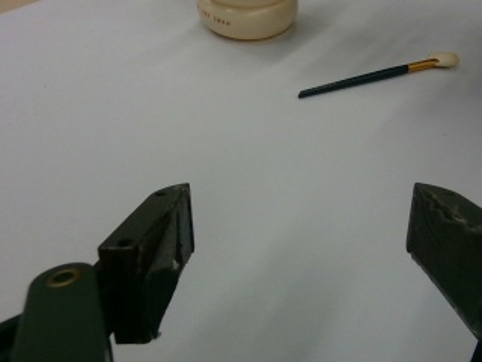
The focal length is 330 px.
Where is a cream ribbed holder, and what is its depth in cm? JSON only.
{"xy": [243, 18], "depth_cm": 29.8}
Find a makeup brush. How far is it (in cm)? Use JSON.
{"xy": [440, 59], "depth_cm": 30.0}
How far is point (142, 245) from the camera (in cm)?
6.9
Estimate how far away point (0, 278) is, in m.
0.16
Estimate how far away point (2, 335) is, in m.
0.06
